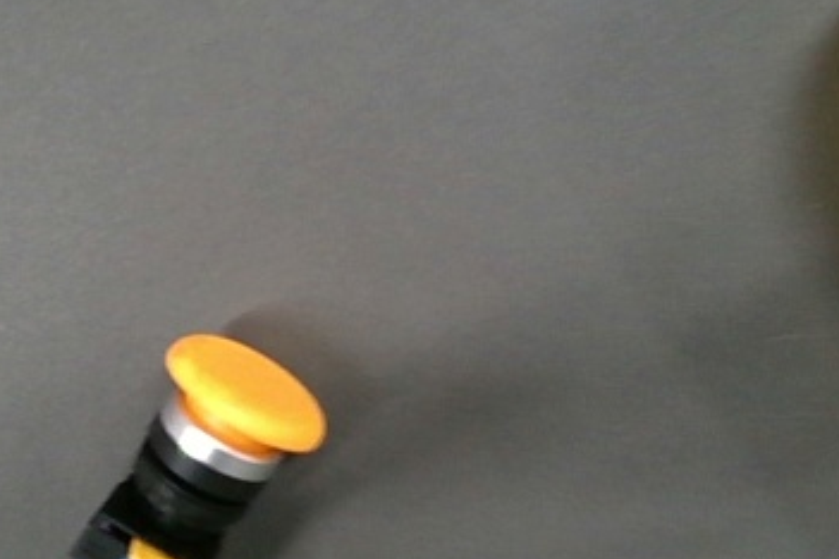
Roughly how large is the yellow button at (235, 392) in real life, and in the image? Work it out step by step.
Real span ≈ 3.9 cm
Endpoints: (169, 348), (316, 446)
Span in the image = √((316 − 169)² + (446 − 348)²) = 177 px
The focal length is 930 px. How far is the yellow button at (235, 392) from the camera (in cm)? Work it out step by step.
Depth = focal length × real span / span in the image = 930 × 3.9 / 177 = 20.5 cm
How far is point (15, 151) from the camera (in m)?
0.220
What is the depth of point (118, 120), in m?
0.216
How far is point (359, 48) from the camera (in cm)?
20.7
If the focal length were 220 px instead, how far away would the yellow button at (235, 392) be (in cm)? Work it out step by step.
Depth = focal length × real span / span in the image = 220 × 3.9 / 177 = 4.8 cm
